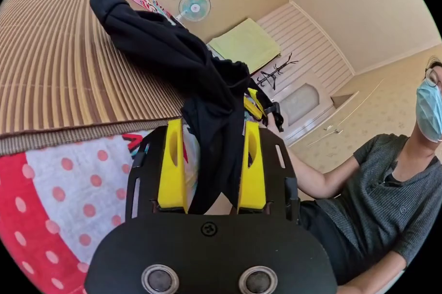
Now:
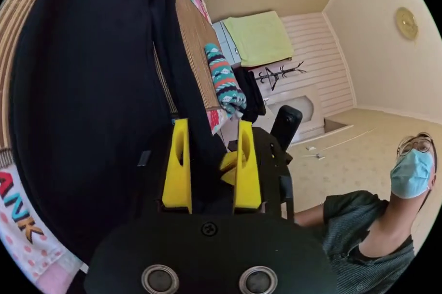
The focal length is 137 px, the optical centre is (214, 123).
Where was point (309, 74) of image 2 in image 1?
[301, 63]
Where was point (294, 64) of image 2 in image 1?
[285, 59]
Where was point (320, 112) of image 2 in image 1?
[325, 93]
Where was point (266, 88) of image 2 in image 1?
[268, 90]
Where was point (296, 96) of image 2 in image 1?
[297, 87]
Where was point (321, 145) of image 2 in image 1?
[337, 121]
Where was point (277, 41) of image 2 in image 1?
[262, 44]
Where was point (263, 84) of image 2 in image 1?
[263, 87]
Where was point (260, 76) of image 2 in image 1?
[259, 81]
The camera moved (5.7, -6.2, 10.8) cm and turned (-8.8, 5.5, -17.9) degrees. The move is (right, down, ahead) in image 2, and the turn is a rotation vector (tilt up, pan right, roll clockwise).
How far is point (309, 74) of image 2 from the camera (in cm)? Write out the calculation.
Match in image 1: (301, 63)
Lens distortion: too large to triangulate
Depth by eye ≈ 236.6 cm
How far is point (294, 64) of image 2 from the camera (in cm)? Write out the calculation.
Match in image 1: (285, 59)
Lens distortion: too large to triangulate
Depth by eye ≈ 238.3 cm
